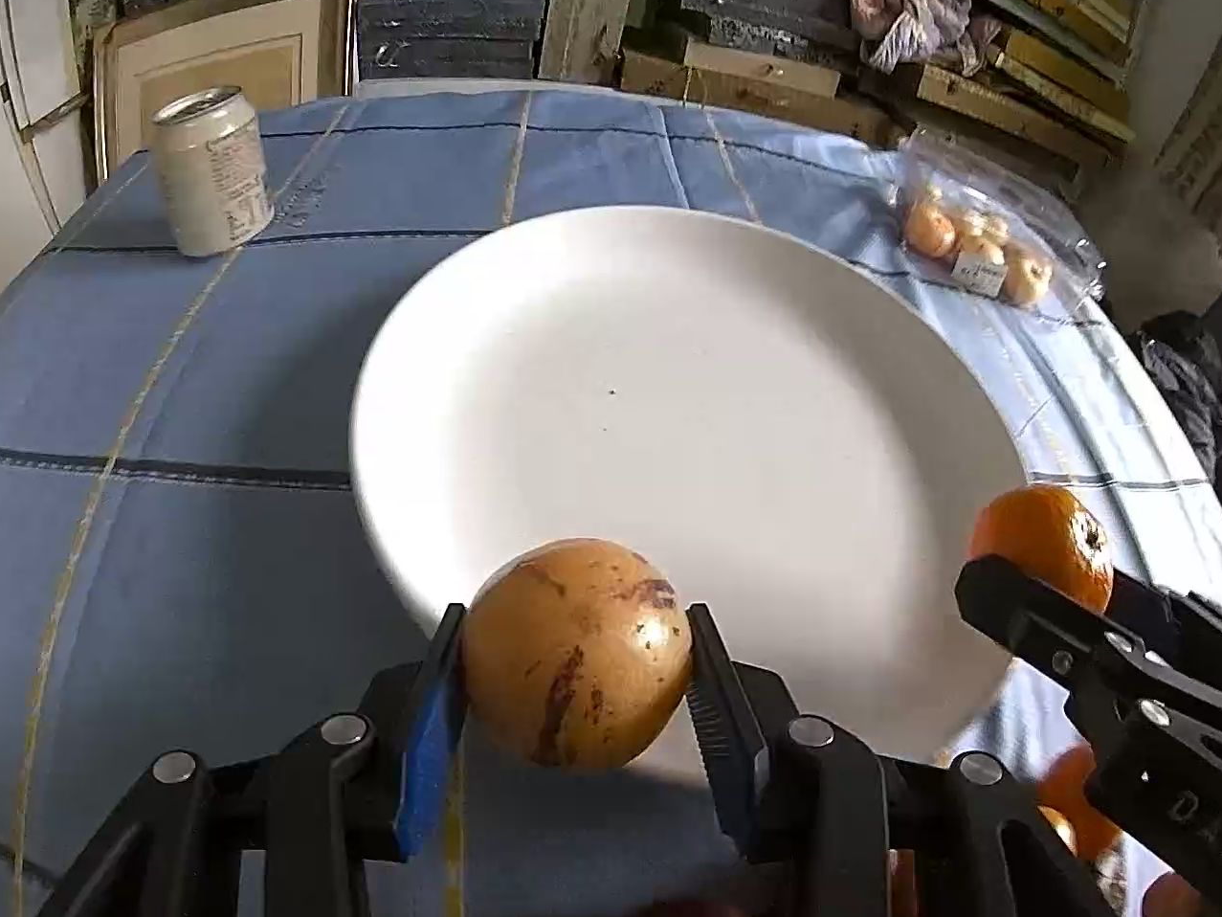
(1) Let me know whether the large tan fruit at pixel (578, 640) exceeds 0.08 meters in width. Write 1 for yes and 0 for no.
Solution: 0
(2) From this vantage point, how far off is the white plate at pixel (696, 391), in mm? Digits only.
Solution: 232
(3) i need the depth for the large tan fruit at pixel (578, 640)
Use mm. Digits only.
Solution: 91
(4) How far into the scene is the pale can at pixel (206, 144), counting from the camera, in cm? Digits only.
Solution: 21.9
